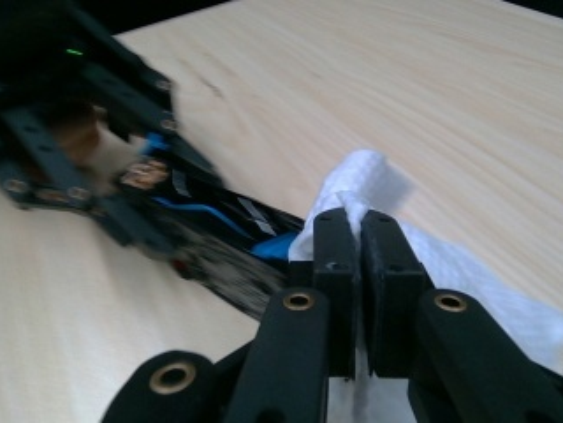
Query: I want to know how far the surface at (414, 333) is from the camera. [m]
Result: 0.070m.
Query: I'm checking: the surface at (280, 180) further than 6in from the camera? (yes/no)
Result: Yes.
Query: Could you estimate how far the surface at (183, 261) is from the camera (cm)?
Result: 18.5cm.
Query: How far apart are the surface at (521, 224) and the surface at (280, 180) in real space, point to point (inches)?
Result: 5.6in.
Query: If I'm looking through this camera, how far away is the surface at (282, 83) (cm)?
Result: 32.9cm.
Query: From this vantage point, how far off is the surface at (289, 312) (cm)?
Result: 6.5cm.
